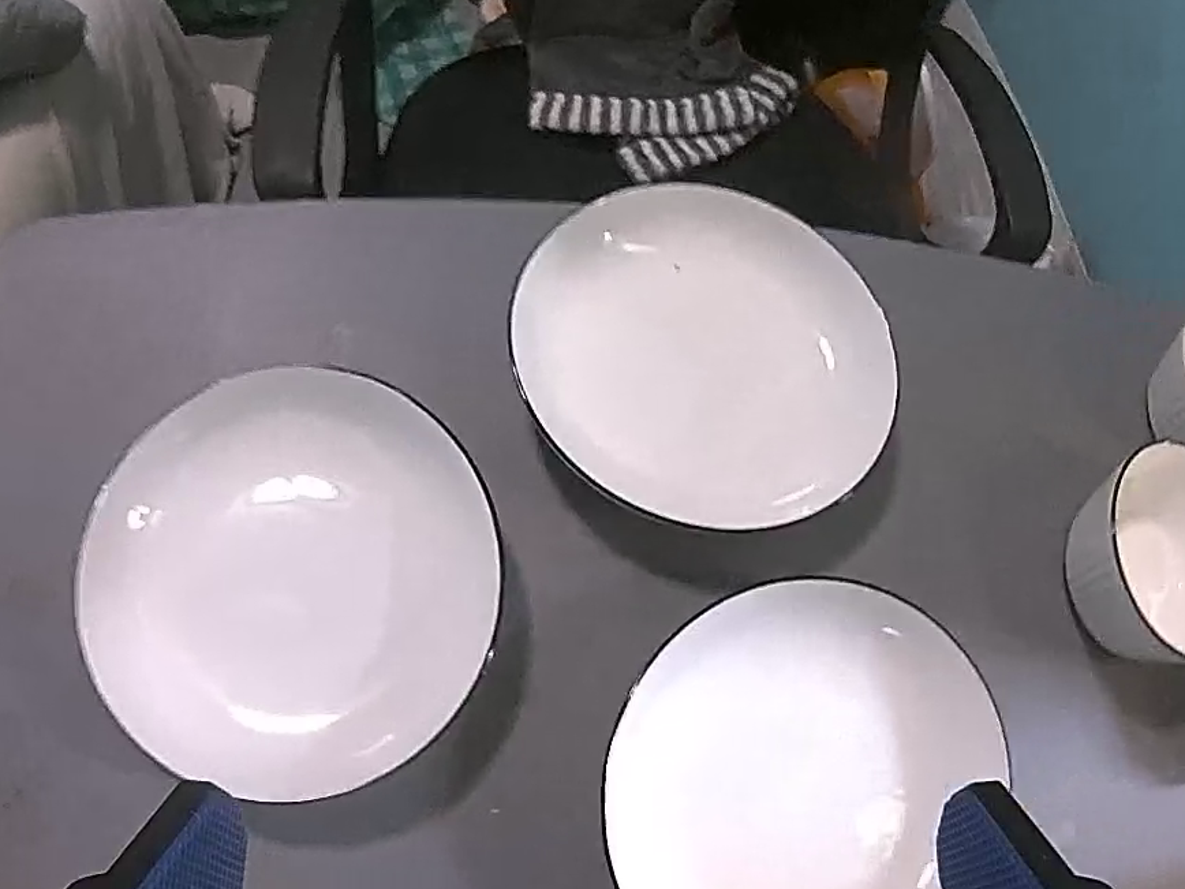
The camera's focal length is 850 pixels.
the large plate at x=702, y=353 - width = 174 mm.
the white plate at x=292, y=551 z-depth = 334 mm.
